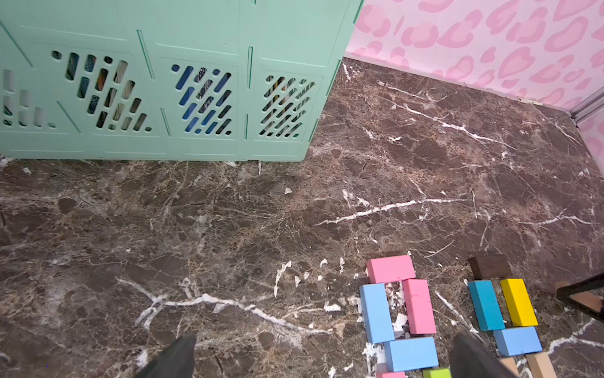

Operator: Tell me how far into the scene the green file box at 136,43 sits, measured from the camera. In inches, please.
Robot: 8.7 inches
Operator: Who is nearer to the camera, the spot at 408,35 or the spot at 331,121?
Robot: The spot at 331,121
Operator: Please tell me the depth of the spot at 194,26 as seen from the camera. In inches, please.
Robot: 8.4 inches
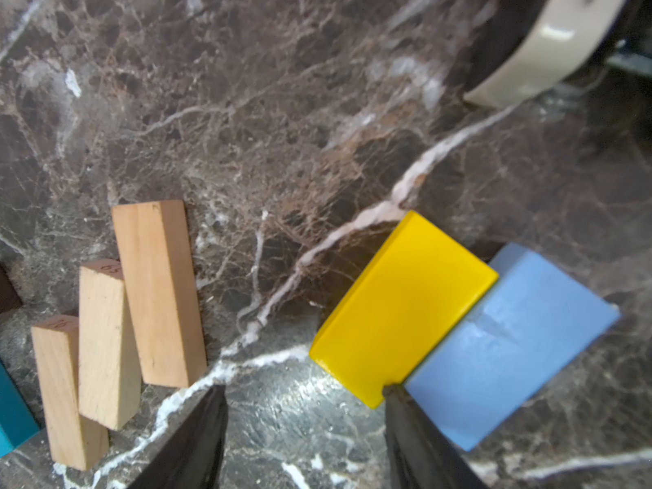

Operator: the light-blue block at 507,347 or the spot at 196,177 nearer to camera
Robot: The light-blue block at 507,347
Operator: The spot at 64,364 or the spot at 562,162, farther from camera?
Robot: The spot at 64,364
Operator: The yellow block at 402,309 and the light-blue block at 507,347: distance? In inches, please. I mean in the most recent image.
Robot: 1.2 inches
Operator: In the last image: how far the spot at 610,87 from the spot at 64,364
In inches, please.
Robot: 9.3 inches
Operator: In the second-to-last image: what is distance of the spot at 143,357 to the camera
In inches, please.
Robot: 10.1 inches
